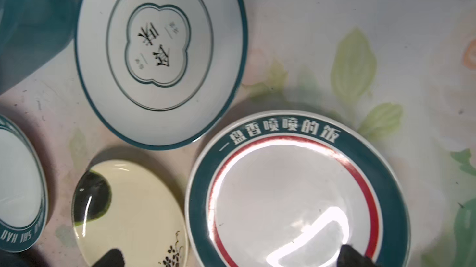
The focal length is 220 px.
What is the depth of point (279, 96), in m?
0.19
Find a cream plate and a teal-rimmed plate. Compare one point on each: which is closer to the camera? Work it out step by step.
Cream plate: pixel (127, 215), depth ≈ 25.4 cm
Teal-rimmed plate: pixel (294, 189), depth ≈ 20.0 cm
Depths: 20.0 < 25.4
Answer: teal-rimmed plate
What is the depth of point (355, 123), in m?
0.18
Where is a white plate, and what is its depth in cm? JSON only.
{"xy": [161, 35], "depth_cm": 21.8}
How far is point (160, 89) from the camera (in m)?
0.23
